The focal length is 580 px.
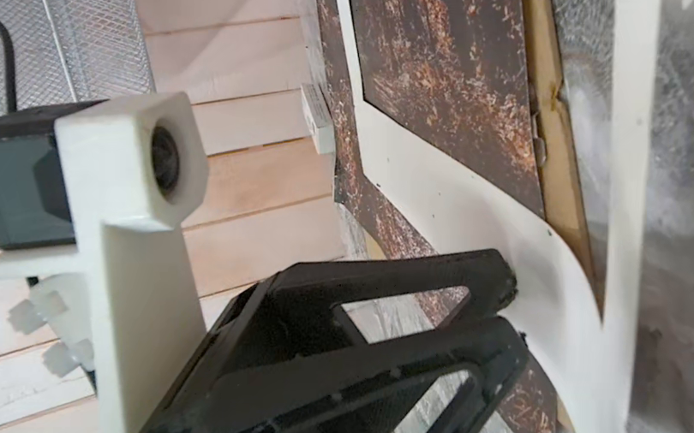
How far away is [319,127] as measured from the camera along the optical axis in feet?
1.581

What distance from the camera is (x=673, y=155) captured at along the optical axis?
4.06 inches

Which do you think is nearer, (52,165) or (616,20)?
(616,20)

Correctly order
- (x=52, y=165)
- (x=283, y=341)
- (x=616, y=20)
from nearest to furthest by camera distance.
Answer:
(x=616, y=20) → (x=52, y=165) → (x=283, y=341)

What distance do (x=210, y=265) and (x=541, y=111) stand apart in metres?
0.554

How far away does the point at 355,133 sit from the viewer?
1.309 feet

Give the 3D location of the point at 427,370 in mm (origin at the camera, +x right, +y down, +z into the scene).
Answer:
(21, 35, 145)

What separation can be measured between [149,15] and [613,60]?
55.2 centimetres

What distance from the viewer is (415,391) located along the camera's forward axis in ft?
0.585

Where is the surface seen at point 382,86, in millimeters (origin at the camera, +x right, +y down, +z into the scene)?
(20, -66, 304)

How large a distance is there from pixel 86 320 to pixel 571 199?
5.36 inches

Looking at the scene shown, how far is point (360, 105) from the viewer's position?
0.371 meters

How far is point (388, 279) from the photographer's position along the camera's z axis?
0.190m

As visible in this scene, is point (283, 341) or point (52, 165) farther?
point (283, 341)

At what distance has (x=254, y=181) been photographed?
25.50 inches

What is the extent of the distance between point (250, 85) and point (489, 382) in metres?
0.520

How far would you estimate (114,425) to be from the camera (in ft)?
0.550

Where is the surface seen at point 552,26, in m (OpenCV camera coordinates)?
(0.051, -0.045, 0.134)

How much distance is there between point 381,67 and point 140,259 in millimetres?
164

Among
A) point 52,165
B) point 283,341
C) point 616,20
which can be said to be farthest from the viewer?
point 283,341

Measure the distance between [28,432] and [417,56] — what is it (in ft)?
1.974

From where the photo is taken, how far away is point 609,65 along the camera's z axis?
0.117 metres

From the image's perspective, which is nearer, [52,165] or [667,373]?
[667,373]
